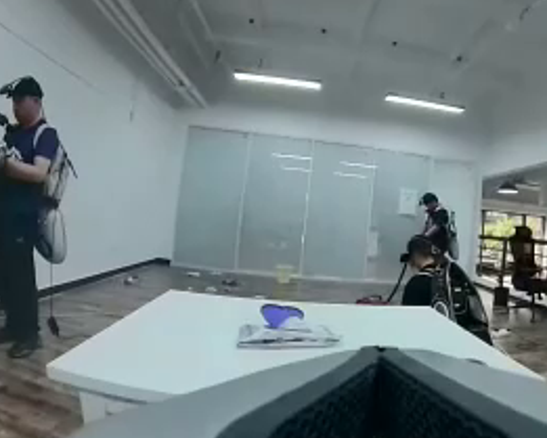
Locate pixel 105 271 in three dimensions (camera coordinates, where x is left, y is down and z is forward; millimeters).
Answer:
(2056, 634, 3898)

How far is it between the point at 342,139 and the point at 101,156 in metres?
3.534

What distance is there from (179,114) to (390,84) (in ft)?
12.011

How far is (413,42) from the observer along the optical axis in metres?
3.799

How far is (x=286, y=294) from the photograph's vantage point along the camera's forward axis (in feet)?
13.300

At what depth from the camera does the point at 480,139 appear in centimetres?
484.1

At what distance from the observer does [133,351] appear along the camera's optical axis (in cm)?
59.9

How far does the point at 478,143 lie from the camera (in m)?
4.844

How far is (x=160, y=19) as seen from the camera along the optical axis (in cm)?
373.9

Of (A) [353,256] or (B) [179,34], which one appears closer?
(B) [179,34]

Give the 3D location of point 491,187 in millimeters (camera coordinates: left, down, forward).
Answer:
(-3833, -544, 4707)

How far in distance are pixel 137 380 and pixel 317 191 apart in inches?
189.21

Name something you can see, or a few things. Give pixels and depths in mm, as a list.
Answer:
- pack (288,330): 680 mm

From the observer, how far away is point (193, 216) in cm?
536.3

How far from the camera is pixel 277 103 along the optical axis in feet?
17.365

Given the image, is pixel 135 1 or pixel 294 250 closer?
pixel 135 1

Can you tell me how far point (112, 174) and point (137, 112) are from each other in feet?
3.109
